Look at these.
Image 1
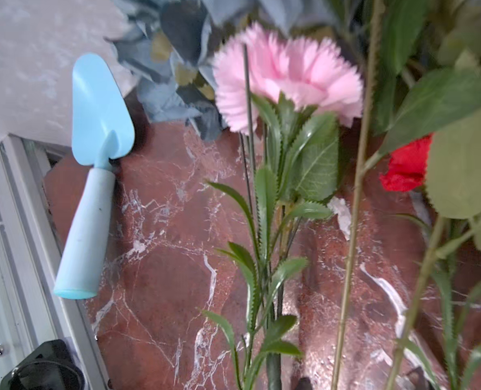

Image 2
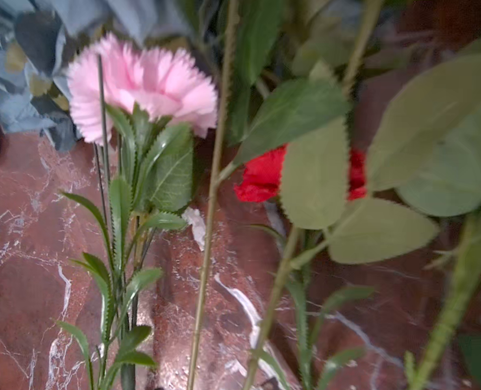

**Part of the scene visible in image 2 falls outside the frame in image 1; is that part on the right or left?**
right

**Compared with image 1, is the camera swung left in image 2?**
no

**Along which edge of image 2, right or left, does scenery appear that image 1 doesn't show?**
right

